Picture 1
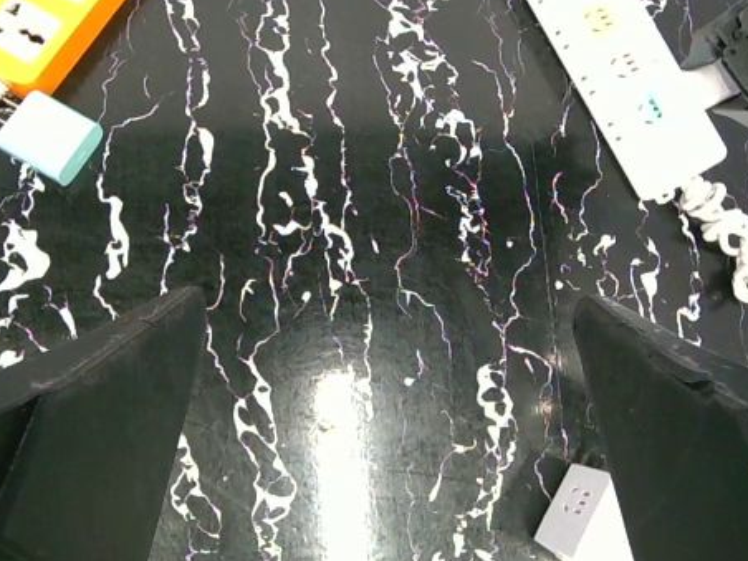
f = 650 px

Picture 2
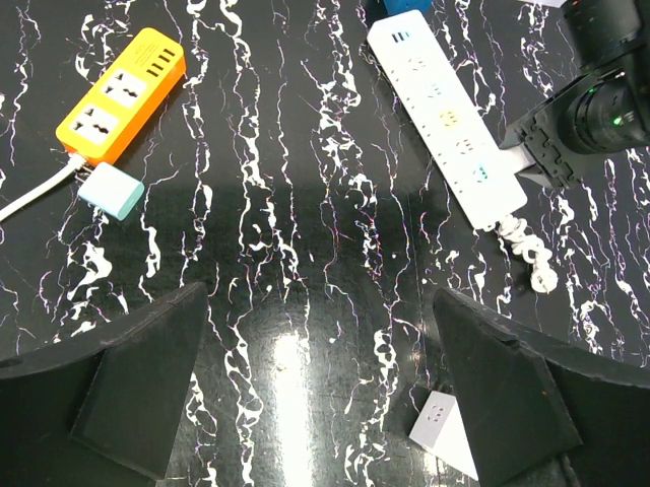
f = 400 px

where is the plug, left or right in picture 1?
left
